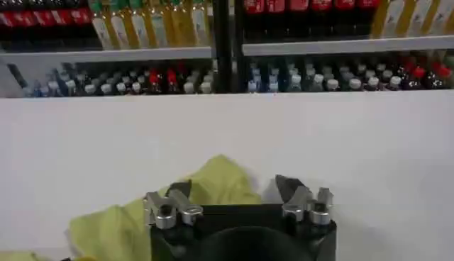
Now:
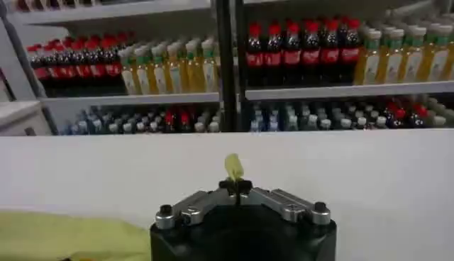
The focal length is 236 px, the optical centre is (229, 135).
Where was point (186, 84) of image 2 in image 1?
[172, 35]
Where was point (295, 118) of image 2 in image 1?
[298, 77]
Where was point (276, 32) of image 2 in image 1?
out of view
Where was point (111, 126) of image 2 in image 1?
[87, 88]
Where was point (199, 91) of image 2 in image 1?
[188, 44]
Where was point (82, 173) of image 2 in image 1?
[23, 151]
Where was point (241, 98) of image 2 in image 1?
[237, 55]
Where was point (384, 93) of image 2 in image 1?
[404, 48]
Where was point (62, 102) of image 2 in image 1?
[24, 58]
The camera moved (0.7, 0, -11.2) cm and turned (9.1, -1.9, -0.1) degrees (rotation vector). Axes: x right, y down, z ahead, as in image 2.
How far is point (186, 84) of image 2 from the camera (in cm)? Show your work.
Same point in image 1: (172, 35)
Lens distortion: small
Corrected for the turn = (172, 35) rotated by (-9.1, 1.9, 0.1) degrees = (183, 77)
Parallax in y = 77 - 84 = -7 px, too small to triangulate
Depth by eye ≈ 100.5 cm
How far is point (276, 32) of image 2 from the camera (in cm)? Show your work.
Same point in image 1: out of view, so can't triangulate
Depth by eye ≈ 89.0 cm
